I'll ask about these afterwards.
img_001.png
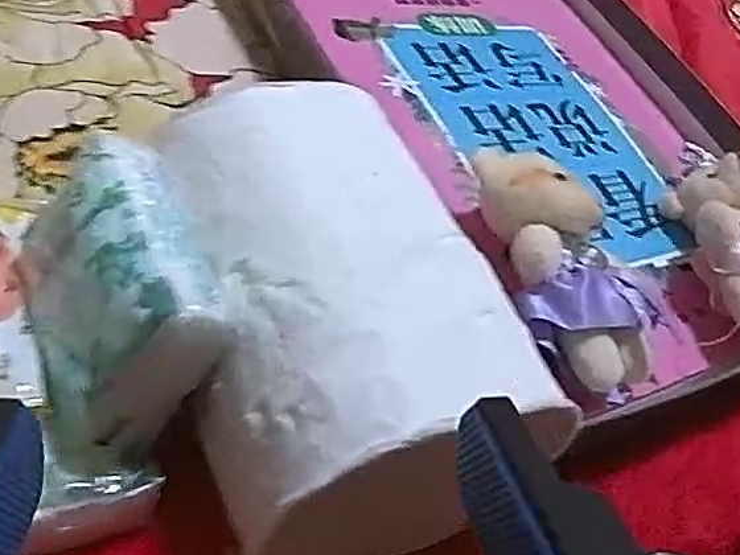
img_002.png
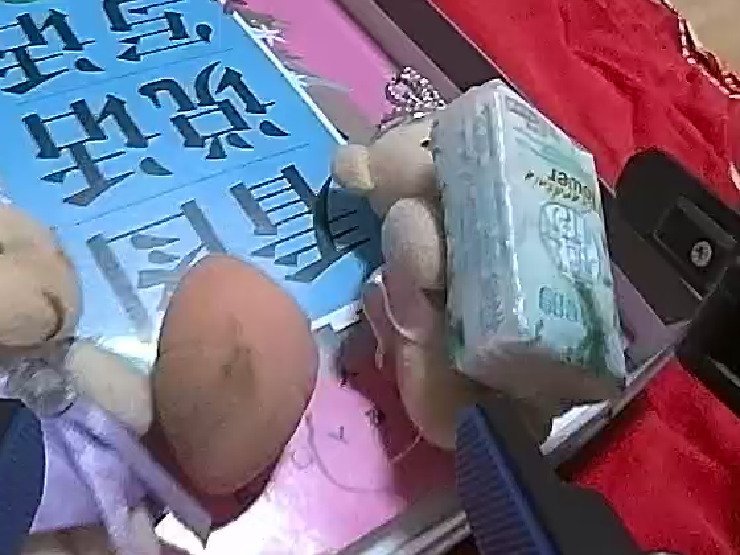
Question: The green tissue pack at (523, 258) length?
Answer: 9 centimeters

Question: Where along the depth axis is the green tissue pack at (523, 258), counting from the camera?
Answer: 18 centimeters

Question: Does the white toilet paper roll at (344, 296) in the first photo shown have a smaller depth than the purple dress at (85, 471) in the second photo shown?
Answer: no

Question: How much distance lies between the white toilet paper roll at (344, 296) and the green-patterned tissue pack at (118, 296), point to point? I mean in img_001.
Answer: 5 centimeters

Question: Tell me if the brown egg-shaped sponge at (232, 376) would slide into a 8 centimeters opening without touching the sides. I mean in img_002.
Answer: yes

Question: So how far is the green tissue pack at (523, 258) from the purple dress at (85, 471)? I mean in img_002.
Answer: 11 centimeters

